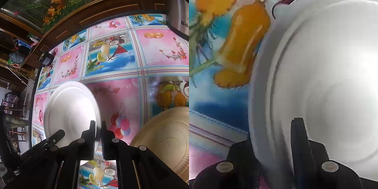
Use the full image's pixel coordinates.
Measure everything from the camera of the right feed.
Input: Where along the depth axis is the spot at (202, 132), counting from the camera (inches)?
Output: 5.4 inches
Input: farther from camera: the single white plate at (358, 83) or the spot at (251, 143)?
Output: The single white plate at (358, 83)
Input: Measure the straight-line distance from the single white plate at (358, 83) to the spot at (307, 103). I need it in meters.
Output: 0.043 meters
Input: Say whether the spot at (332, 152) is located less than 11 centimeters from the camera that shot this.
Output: No
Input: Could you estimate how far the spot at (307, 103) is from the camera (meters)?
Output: 0.140 meters
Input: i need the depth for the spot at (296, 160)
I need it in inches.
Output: 3.6 inches
